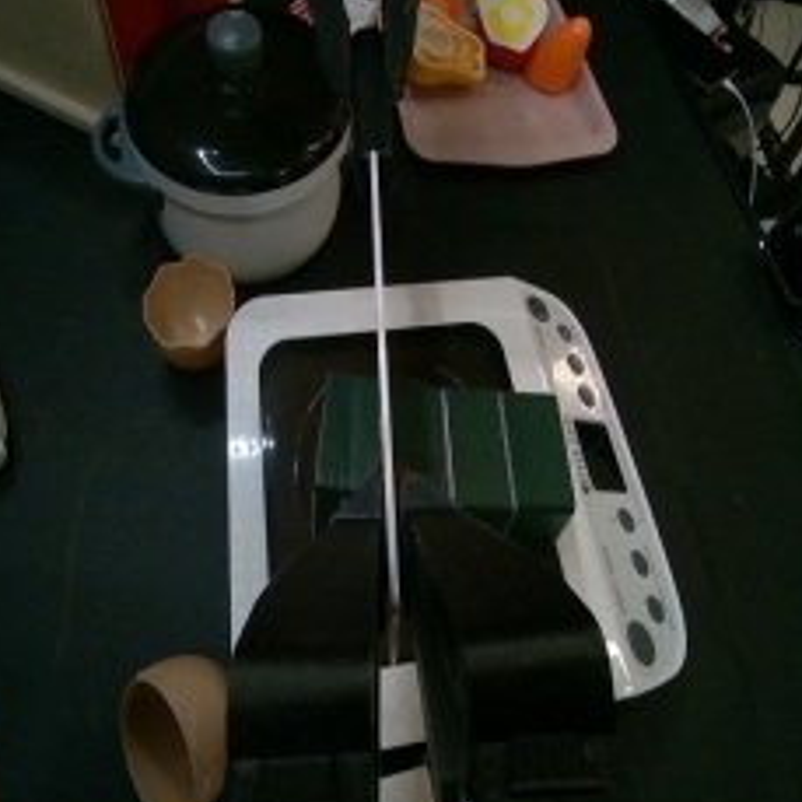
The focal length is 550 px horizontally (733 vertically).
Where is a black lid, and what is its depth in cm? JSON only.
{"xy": [225, 99], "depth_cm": 25.2}
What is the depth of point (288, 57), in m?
0.267
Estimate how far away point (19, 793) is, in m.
0.191
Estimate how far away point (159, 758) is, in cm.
19.4
